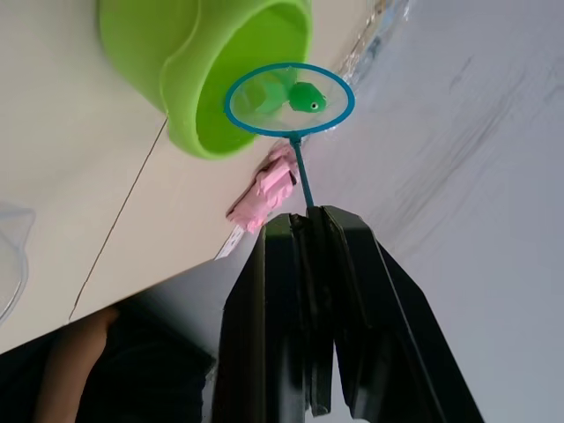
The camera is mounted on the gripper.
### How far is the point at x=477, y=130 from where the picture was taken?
0.619 meters

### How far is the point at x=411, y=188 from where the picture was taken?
0.674 meters

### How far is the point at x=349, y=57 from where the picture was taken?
0.552 meters

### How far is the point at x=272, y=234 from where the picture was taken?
0.074 meters

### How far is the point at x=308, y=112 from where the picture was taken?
0.194 meters

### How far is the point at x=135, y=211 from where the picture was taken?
0.369 meters

